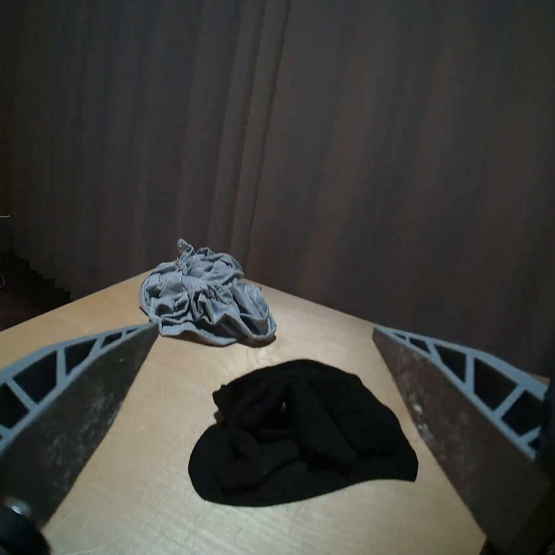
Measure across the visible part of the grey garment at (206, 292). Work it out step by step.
True size ≈ 17.9 cm
Edges: (143, 281), (267, 304)
Size in pixels = √((267 − 143)² + (304 − 281)²) = 126 px
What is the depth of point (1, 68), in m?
1.639
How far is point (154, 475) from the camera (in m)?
0.226
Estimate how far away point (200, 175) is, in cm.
124.1
